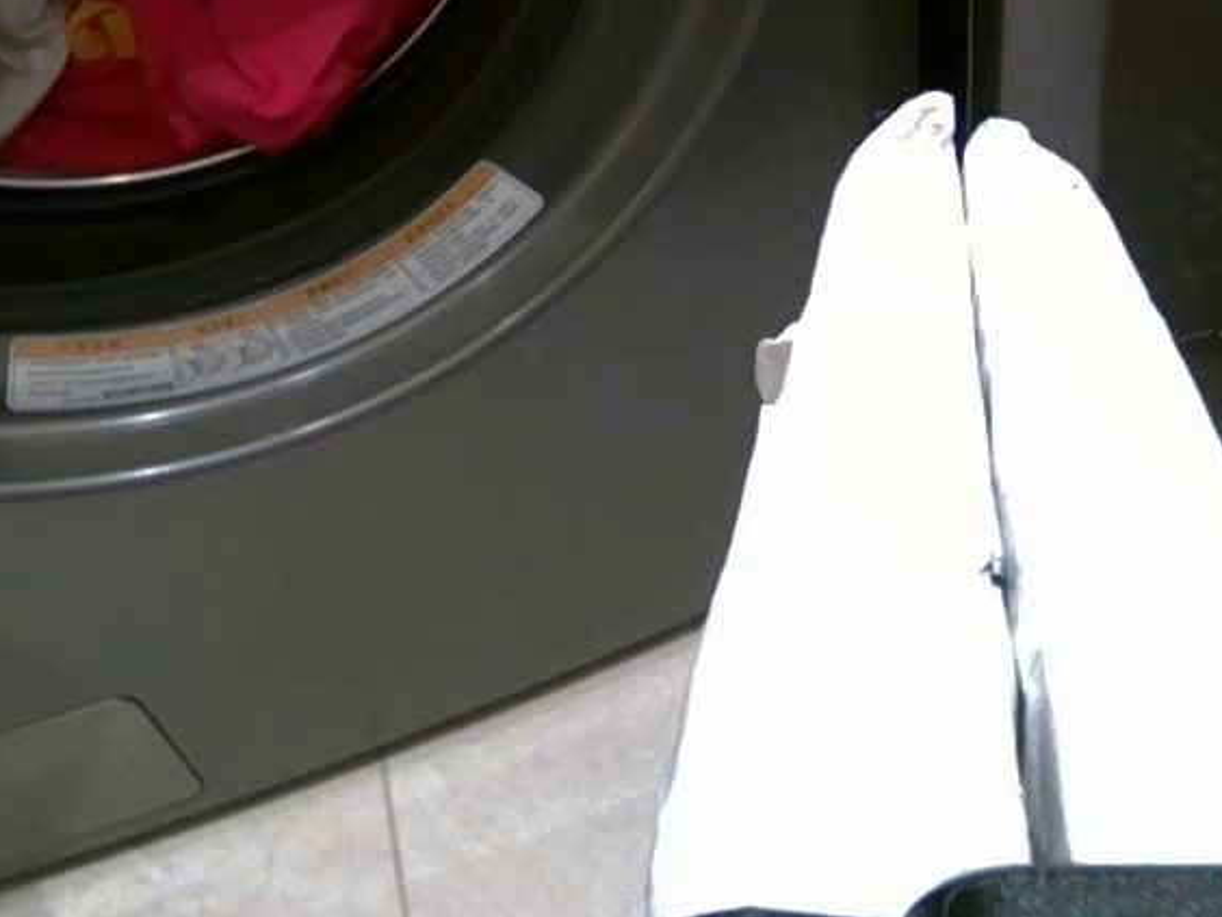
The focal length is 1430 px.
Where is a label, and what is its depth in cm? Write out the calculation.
Location: (178, 358)
Edges: (10, 407), (537, 209)
Apparent size = sqrt((537 - 10)^2 + (407 - 209)^2) = 563 px
Actual size: about 23.8 cm
Distance from the camera = focal length * actual size / apparent size = 1430 * 23.8 / 563 = 60.5 cm
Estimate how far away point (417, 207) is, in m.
0.63
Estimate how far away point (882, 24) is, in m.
0.64
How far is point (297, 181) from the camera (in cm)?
64.0
